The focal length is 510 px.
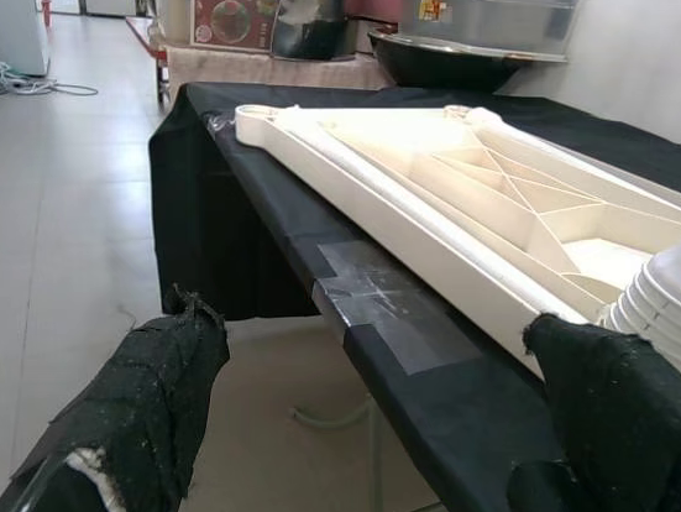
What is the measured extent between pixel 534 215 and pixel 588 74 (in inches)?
30.00

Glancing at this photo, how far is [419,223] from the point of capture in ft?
1.251

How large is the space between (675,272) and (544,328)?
16.0 centimetres

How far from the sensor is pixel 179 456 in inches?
3.13

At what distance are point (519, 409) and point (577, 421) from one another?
0.197 meters

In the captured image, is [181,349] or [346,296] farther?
[346,296]

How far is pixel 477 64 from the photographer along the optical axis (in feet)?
3.250

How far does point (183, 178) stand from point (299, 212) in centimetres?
50.8

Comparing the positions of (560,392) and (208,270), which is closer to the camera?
(560,392)

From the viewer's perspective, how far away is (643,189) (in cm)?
53.8

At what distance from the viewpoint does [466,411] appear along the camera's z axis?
26.5 centimetres

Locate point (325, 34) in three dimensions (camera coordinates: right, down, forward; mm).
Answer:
(-34, -524, 1202)

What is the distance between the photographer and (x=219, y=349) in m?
0.103

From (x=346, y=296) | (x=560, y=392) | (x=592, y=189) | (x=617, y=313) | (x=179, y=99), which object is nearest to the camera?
(x=560, y=392)

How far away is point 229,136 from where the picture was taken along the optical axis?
0.625m

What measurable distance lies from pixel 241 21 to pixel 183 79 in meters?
0.184

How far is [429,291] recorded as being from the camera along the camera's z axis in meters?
0.366

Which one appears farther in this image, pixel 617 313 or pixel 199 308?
pixel 617 313

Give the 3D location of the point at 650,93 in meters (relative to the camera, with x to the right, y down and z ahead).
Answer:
(0.571, -0.299, 0.921)

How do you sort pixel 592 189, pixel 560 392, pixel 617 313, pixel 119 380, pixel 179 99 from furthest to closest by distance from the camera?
pixel 179 99
pixel 592 189
pixel 617 313
pixel 560 392
pixel 119 380

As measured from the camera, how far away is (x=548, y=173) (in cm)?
59.1

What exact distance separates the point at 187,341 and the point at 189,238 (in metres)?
0.920

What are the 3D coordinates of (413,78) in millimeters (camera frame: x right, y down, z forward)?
(153, -368, 1055)
